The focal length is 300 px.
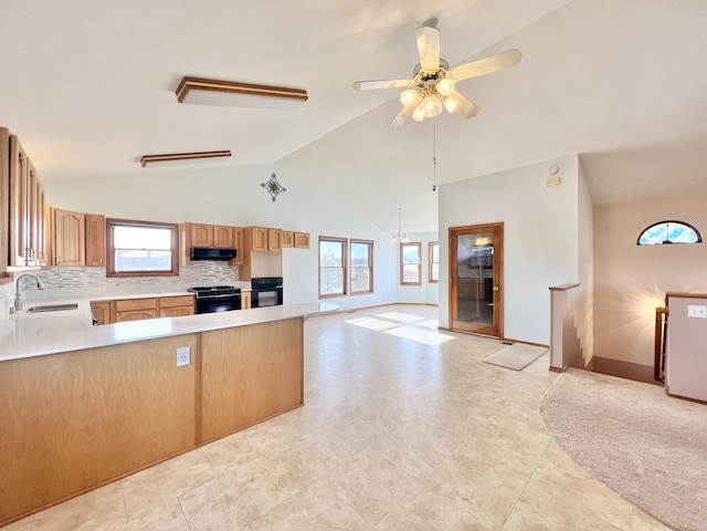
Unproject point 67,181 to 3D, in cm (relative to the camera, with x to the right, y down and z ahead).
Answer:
(-404, -118, 425)

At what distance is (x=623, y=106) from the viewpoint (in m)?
3.35

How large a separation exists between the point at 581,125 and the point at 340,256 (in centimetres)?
586

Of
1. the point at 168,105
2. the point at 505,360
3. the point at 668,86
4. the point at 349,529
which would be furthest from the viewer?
the point at 505,360

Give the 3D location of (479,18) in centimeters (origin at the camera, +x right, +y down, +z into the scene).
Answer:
(86, -168, 205)

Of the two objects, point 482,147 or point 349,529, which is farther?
point 482,147

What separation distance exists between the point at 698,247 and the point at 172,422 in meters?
7.63

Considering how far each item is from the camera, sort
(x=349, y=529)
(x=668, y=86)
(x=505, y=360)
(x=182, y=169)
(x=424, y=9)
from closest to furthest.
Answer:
(x=349, y=529), (x=424, y=9), (x=668, y=86), (x=505, y=360), (x=182, y=169)

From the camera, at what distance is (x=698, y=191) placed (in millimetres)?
4848

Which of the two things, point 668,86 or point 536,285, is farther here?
point 536,285

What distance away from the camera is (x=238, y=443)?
88.5 inches

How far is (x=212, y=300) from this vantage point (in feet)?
16.7

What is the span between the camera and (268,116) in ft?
9.59

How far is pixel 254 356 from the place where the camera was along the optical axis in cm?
248

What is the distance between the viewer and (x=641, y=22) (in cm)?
247

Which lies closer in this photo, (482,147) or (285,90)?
(285,90)

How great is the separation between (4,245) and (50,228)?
264cm

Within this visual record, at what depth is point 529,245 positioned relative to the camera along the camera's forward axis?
479 cm

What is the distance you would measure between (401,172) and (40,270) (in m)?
5.86

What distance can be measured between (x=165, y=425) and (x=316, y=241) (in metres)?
5.85

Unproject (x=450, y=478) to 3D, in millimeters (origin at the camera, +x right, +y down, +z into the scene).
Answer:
(604, 1328, 1876)

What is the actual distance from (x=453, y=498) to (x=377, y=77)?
3.11 metres

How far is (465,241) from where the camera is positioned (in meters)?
5.65
